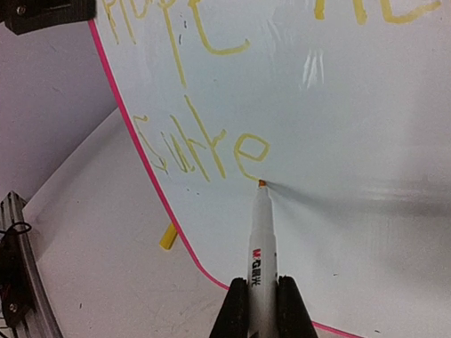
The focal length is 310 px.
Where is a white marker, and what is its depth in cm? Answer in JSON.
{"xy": [262, 250], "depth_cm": 10.9}
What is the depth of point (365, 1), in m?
0.08
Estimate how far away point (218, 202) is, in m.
0.18
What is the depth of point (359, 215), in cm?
12.9
